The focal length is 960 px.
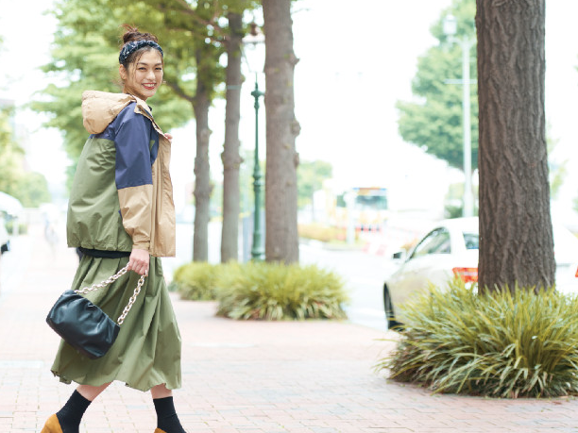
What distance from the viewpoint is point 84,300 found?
14.0 ft

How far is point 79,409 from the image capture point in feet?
14.7

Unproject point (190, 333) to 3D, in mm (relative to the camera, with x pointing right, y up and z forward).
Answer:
(-1251, -1484, 12188)

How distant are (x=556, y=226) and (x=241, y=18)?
1166 cm

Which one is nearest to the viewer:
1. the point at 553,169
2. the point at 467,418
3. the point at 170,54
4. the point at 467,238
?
the point at 467,418

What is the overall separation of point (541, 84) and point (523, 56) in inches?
10.5

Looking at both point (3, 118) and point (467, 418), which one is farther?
point (3, 118)

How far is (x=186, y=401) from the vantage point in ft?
21.9

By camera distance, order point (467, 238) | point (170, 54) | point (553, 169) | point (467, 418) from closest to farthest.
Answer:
1. point (467, 418)
2. point (467, 238)
3. point (170, 54)
4. point (553, 169)

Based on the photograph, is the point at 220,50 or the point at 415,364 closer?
the point at 415,364

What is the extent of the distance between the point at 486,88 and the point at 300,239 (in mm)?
46687

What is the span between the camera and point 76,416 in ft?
14.8

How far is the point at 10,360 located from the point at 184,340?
270 cm

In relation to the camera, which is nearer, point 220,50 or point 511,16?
point 511,16

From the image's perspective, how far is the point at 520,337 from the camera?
22.1 ft

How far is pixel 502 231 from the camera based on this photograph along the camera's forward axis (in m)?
7.48

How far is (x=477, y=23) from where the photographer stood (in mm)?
7820

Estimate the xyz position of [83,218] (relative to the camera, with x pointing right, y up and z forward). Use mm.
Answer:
(-946, -9, 4416)

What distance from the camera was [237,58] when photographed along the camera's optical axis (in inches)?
809

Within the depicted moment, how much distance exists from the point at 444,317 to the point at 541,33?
7.83 feet

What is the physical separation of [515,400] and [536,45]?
282 cm

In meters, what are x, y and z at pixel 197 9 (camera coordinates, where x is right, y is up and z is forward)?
(-1.87, 4.23, 19.69)

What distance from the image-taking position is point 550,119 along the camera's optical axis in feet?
198
